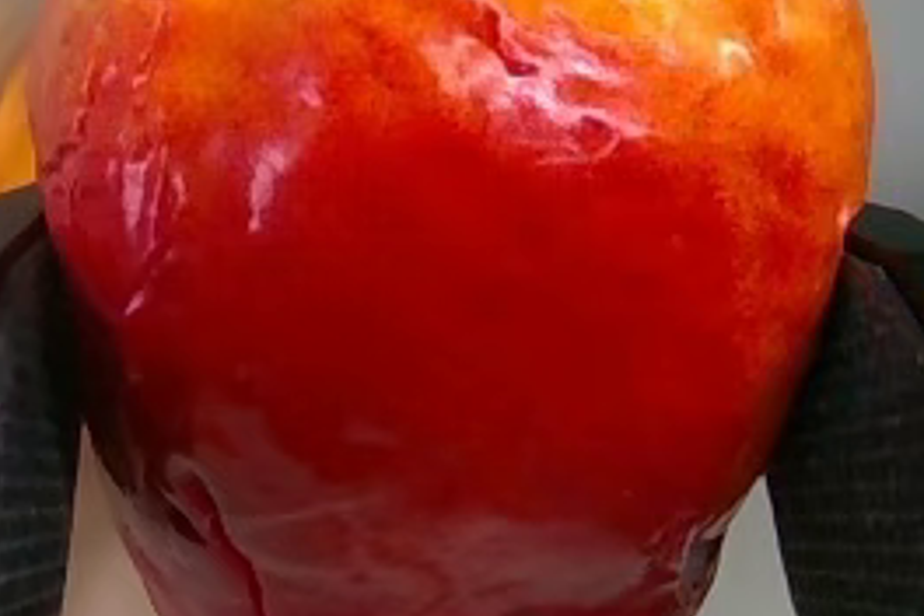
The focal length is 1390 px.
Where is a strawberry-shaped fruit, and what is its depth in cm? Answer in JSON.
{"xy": [456, 278], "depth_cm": 7.2}
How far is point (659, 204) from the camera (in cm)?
7.2
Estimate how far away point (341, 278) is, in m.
0.072
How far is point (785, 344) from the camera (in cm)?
7.9
